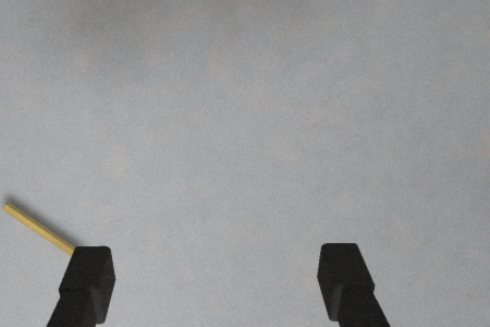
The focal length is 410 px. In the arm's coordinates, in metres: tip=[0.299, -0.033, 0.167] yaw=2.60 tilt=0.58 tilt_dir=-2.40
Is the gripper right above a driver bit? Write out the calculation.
Driver bit: at (38, 228)
Going straight down, the gripper lands at: (186, 221)
Offset right in the picture ~ -0.067 m
Offset up in the picture ~ 0.001 m
Picture right, in the arm's axes = (cos(yaw), sin(yaw)) = (cos(2.60), sin(2.60)) = (-0.857, 0.516)
Picture up, in the arm's axes = (-sin(yaw), cos(yaw)) = (-0.516, -0.857)
Move = offset right * picture right + offset up * picture up = -0.067 * (-0.857, 0.516) + 0.001 * (-0.516, -0.857) = (0.057, -0.035) m
New position = tip + move = (0.299, -0.033) + (0.057, -0.035) = (0.356, -0.068) m
Distance to move = sqrt(0.057**2 + (-0.035)**2) = 0.067 m
Lined up (within 0.02 m)? 0.067 >= 0.02, so no
